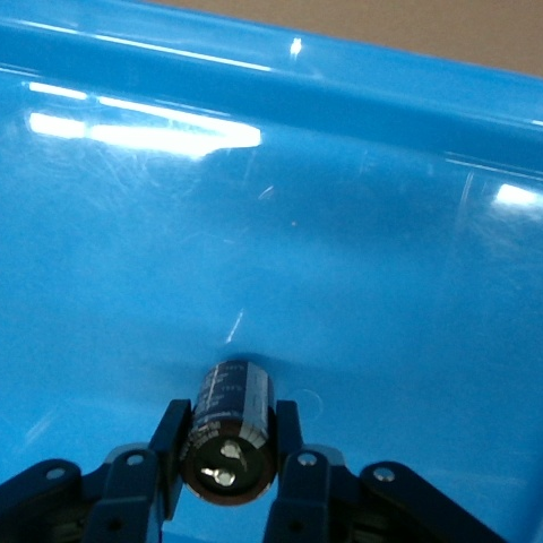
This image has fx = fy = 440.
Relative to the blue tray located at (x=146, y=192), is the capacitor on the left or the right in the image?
right
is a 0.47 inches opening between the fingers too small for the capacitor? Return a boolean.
true
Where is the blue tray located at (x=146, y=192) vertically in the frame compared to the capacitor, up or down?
up
